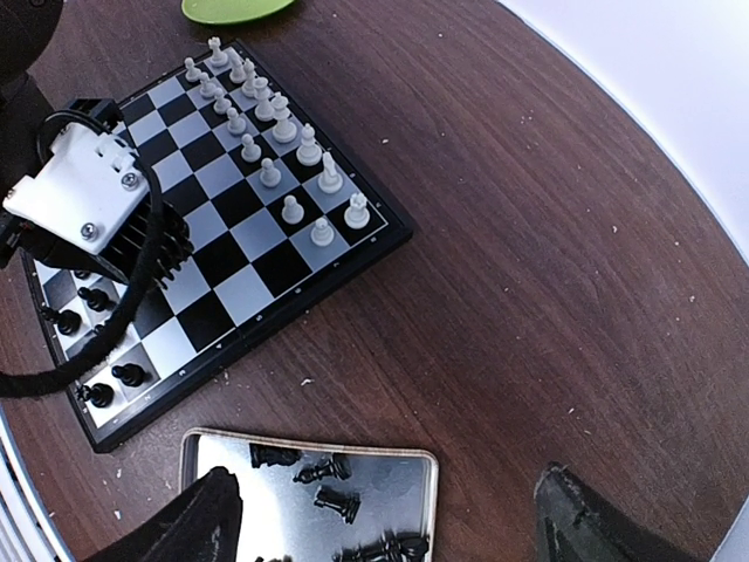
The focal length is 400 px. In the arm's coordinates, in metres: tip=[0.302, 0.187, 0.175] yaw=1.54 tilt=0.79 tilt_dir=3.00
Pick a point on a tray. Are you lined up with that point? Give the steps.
Tray: at (351, 453)
Spot straight below the gripper: (360, 453)
Offset right in the image ≈ -0.005 m
Offset up in the image ≈ 0.000 m
Image right, in the arm's axes = (cos(yaw), sin(yaw)) = (cos(1.54), sin(1.54)) = (0.031, 1.000)
Image up, in the arm's axes = (-sin(yaw), cos(yaw)) = (-1.000, 0.031)
Move = offset right × image right + offset up × image up = -0.005 × (0.031, 1.000) + 0.000 × (-1.000, 0.031) = (0.000, -0.005) m
Target = tip + move = (0.302, 0.187) + (0.000, -0.005) = (0.302, 0.182) m
Length of the move = √(0.000² + (-0.005)²) = 0.005 m
Lined up (within 0.02 m)? 0.005 < 0.02, so yes
